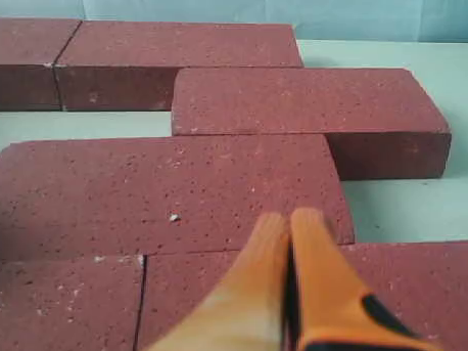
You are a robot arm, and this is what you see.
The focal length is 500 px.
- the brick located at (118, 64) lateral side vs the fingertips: left
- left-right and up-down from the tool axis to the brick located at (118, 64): left: 16.4 centimeters, down: 5.2 centimeters
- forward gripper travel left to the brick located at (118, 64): 36.7 centimeters
